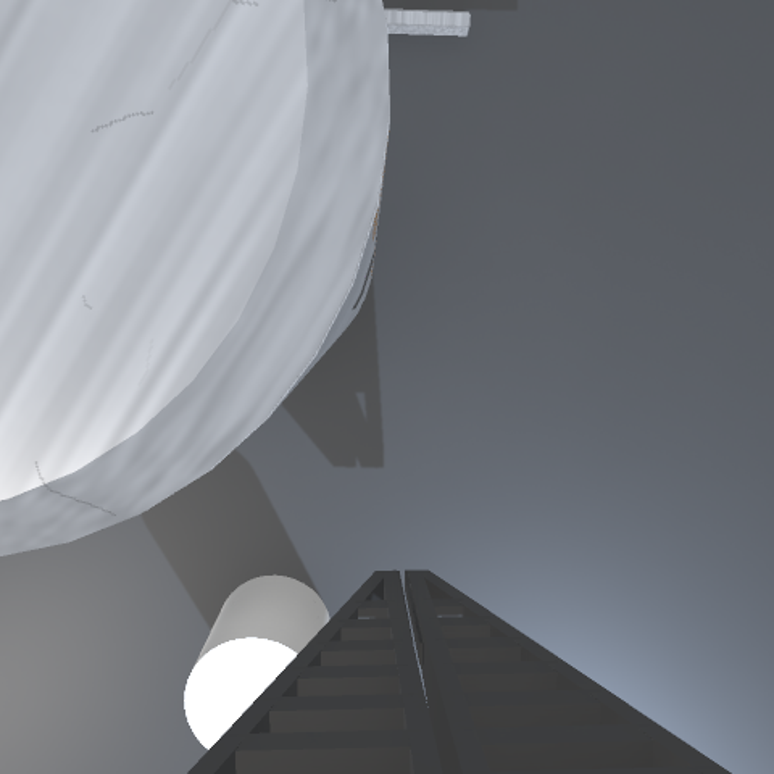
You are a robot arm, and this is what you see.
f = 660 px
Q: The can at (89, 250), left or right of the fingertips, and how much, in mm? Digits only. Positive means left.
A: +25
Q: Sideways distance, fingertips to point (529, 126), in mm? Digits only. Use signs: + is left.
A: -32
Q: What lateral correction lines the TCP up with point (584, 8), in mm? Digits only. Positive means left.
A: -44
